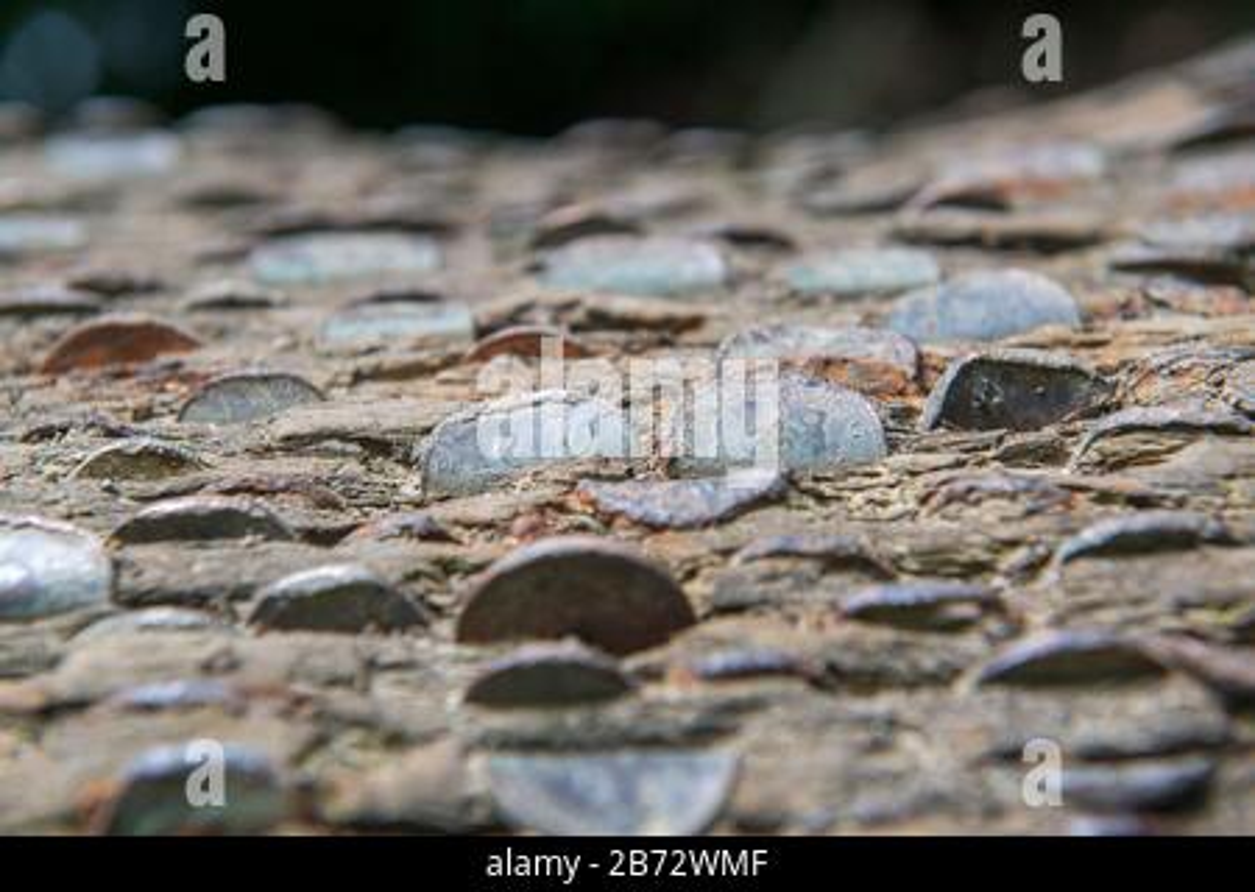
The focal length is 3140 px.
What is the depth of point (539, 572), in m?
0.328
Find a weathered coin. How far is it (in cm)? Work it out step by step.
Position in the image: (612, 793)
Edge pixels: (492, 793), (732, 787)
Apparent size = √((732 - 492)² + (793 - 787)²) = 240 px
True size ≈ 2.3 cm
Depth = focal length · true size / apparent size = 3140 · 2.3 / 240 = 30.1 cm
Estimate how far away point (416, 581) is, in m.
0.343
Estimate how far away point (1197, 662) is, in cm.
31.0
